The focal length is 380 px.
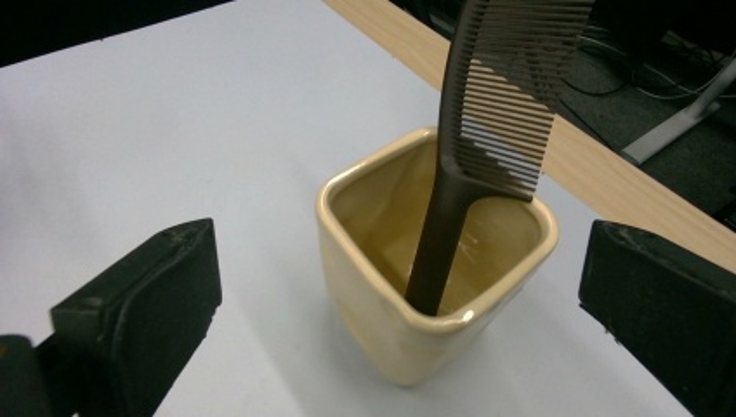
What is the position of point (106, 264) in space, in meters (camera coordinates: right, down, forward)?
(-0.177, 0.039, 0.255)

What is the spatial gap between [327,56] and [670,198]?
0.349 m

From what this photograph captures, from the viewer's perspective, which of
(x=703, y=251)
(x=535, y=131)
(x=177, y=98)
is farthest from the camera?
(x=177, y=98)

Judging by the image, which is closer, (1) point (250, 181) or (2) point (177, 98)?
(1) point (250, 181)

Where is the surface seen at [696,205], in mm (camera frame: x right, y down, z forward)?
(958, -6, 1088)

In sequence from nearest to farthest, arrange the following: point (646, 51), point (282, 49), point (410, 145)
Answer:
point (410, 145)
point (282, 49)
point (646, 51)

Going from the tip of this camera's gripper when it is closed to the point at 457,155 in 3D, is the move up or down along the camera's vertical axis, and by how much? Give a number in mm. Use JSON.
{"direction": "up", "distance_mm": 29}

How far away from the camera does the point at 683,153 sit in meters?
1.204

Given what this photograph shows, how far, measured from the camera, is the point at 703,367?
2.51 inches

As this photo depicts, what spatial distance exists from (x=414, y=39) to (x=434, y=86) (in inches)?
3.74

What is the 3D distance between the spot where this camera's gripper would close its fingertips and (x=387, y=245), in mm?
138

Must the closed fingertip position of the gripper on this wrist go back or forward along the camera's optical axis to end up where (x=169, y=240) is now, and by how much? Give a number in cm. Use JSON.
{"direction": "back", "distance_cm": 3.8}

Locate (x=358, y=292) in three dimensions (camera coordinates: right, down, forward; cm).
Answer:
(-0.4, 3.6, 15.9)

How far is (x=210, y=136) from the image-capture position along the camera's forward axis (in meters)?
0.327

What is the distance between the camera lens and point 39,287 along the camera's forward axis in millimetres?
245

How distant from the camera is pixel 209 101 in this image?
0.352m

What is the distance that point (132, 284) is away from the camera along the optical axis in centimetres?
5.9

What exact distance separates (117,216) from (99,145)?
8.2cm

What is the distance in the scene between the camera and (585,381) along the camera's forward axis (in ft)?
0.718

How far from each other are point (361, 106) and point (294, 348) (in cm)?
22.3

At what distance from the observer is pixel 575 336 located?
234mm

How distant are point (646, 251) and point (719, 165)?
1.527 m

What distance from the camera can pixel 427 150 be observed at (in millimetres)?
187

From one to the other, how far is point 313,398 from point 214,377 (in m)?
0.059

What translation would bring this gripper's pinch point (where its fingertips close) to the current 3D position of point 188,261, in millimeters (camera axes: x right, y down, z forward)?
(-43, 4, -40)

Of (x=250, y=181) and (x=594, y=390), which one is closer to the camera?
(x=594, y=390)

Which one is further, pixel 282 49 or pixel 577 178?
pixel 282 49
